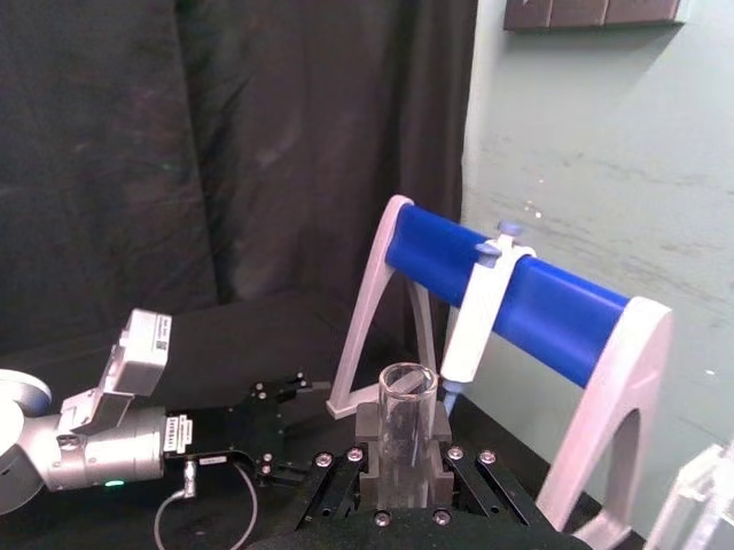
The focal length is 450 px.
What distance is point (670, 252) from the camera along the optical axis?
0.632m

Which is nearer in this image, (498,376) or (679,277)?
(679,277)

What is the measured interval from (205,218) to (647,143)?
0.668 meters

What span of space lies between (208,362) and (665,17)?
757mm

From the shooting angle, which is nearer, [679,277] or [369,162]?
[679,277]

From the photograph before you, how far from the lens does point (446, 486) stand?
0.445 feet

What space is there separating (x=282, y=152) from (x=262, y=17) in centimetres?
19.7

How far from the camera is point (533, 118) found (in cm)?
75.8

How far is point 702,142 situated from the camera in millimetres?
572

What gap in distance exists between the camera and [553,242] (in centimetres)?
78.3

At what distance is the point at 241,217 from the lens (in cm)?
76.1

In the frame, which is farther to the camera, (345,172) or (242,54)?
(345,172)

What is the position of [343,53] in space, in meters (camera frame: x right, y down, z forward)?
(-0.036, -0.354, 0.713)

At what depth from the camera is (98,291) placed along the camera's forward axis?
0.691m

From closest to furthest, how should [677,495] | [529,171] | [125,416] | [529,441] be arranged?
[677,495] → [125,416] → [529,171] → [529,441]

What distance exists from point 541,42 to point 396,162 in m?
0.299

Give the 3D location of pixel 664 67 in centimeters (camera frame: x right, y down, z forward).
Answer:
(39.1, -27.4, 58.6)

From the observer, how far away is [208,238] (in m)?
0.749

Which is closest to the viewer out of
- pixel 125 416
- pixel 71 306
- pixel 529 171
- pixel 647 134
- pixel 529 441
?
pixel 125 416

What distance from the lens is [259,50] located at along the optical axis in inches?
26.22

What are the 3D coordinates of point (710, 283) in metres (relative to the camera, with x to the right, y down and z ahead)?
(0.461, 0.010, 0.600)

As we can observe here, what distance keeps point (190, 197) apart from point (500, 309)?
1.731 ft

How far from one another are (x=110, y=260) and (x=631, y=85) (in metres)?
0.797
